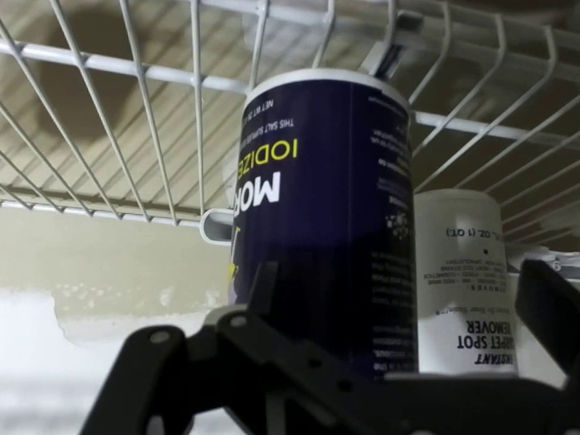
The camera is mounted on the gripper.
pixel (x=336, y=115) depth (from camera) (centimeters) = 18
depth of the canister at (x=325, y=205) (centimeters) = 17
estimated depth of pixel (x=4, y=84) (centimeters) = 50
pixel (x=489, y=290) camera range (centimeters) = 28
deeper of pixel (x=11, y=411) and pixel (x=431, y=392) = pixel (x=11, y=411)
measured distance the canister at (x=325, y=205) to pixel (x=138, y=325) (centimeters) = 33
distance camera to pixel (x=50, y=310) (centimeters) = 42
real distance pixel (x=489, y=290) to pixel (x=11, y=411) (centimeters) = 40
